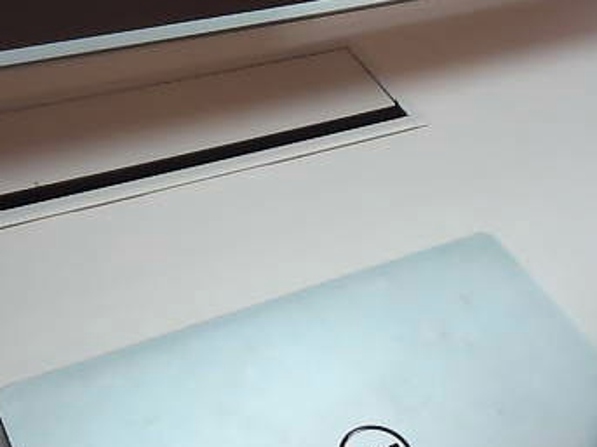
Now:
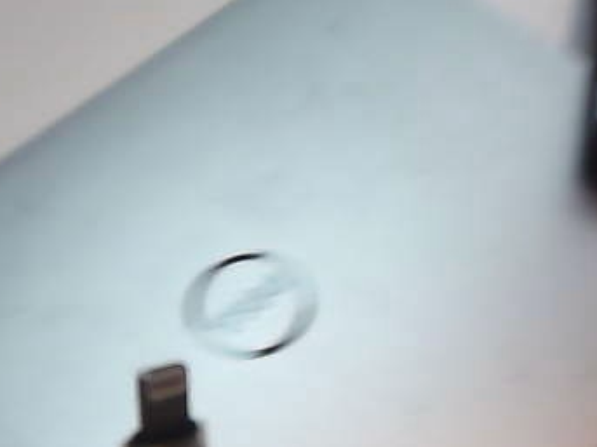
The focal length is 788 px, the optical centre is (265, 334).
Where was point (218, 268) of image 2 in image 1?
[362, 429]
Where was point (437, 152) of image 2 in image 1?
[518, 404]
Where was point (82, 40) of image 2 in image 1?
[297, 246]
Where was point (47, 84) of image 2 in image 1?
[268, 268]
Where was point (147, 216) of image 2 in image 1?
[325, 381]
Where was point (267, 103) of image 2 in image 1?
[416, 334]
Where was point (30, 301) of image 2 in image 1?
[242, 411]
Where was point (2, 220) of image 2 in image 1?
[234, 352]
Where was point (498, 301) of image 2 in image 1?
out of view
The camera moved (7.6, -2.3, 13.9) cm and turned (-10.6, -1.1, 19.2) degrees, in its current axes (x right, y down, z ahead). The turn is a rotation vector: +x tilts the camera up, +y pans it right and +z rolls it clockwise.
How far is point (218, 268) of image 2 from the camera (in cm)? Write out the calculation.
In image 1: (362, 429)
Lens distortion: small
Corrected for the turn = (362, 429) rotated by (10.6, 1.1, -19.2) degrees = (379, 246)
Disparity in x = 379 − 218 = 161 px
Pixels from centre = 379 − 265 = 114 px
Depth = (focal length × move right − pixels from centre × move ahead) / disparity = (788 × 7.6 − 114 × 13.9) / 161 = (5988.8 − 1584.6) / 161 = 4404.2 / 161 = 27.4 cm
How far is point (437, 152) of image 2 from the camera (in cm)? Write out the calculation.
In image 1: (518, 404)
Lens distortion: small
Corrected for the turn = (518, 404) rotated by (10.6, 1.1, -19.2) degrees = (522, 169)
Disparity in x = 522 − 437 = 85 px
Pixels from centre = 522 − 265 = 257 px
Depth = (focal length × move right − pixels from centre × move ahead) / disparity = (788 × 7.6 − 257 × 13.9) / 85 = (5988.8 − 3572.3) / 85 = 2416.5 / 85 = 28.4 cm
